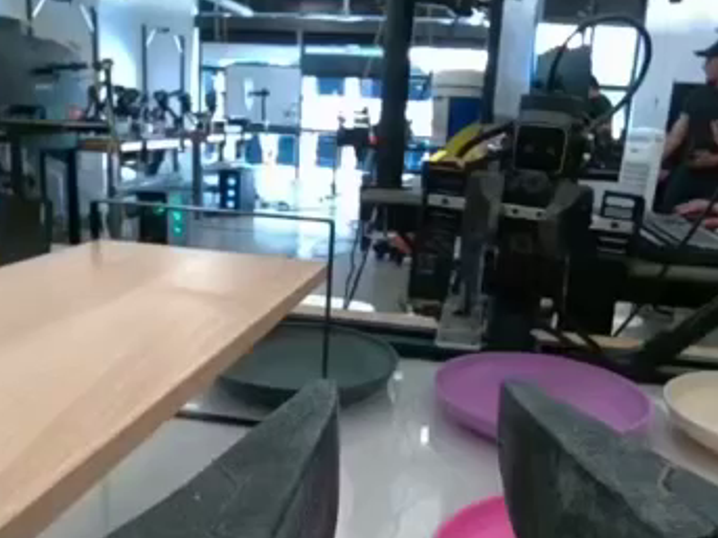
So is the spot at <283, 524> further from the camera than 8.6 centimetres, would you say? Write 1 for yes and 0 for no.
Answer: 0
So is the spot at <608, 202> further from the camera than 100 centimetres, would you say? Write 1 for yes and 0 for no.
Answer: 0
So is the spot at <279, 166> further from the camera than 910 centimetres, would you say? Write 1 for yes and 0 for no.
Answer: 0
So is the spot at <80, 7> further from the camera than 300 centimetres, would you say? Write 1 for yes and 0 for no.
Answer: 1
